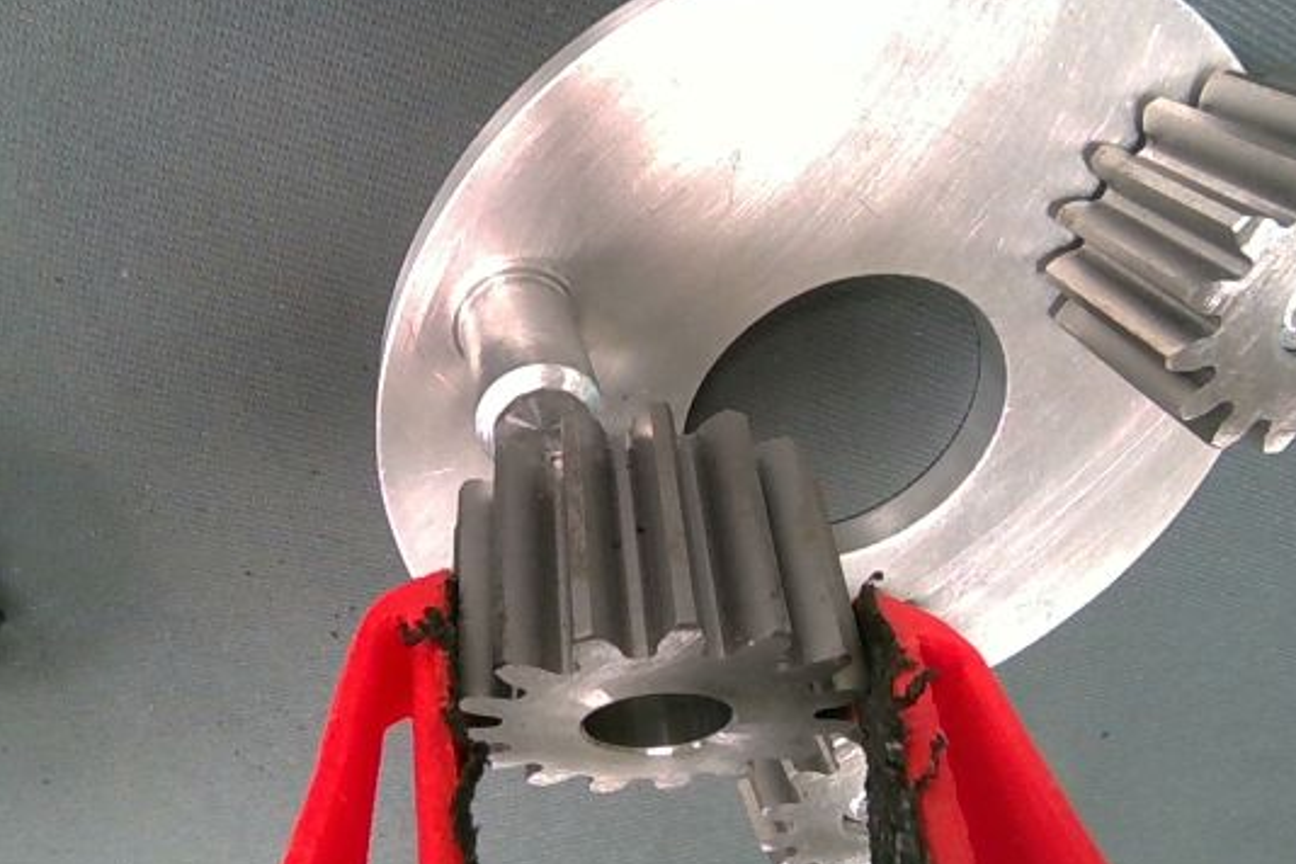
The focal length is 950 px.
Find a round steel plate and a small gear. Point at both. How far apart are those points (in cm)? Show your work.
Round steel plate: at (814, 112), depth ≈ 11.5 cm
Small gear: at (1190, 275), depth ≈ 10.7 cm
Gap in the image plane ≈ 4.6 cm
Depth gap = 11.5 − 10.7 = 0.8 cm
Straight-line distance = √(gap in the image plane² + depth gap²) = √(4.6² + 0.8²) = 4.7 cm
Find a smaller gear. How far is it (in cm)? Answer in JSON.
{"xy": [809, 816], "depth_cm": 14.7}
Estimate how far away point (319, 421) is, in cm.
13.6
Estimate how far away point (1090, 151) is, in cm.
12.3
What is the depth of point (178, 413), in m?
0.132
